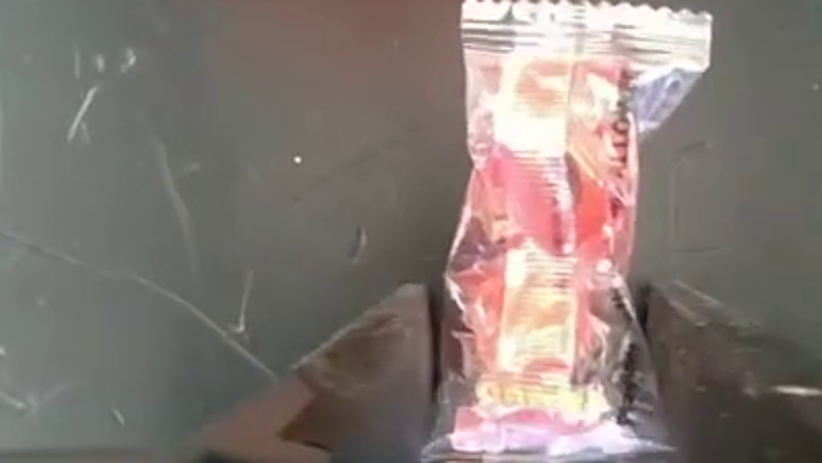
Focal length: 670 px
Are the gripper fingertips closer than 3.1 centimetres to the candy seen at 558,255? yes
